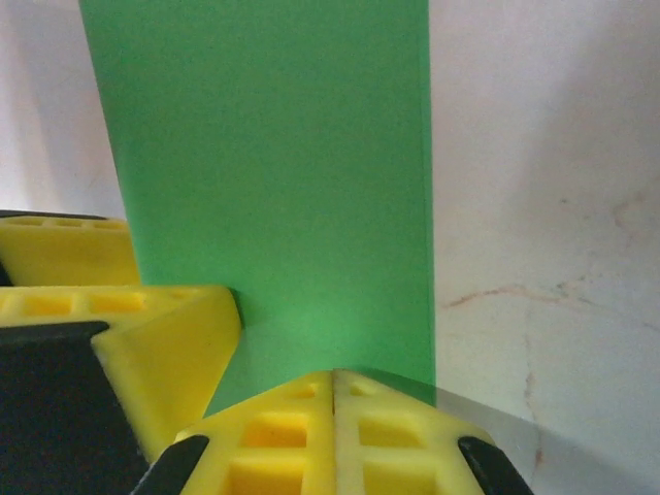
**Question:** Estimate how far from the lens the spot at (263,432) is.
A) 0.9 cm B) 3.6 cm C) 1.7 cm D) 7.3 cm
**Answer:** D

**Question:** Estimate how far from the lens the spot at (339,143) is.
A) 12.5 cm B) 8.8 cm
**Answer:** B

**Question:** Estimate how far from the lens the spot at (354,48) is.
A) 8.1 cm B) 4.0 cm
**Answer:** A

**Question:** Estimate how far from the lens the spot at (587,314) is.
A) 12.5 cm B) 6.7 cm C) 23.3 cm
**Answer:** B

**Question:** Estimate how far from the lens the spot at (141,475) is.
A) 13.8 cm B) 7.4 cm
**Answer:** B

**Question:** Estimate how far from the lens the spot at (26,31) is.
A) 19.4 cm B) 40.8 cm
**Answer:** A

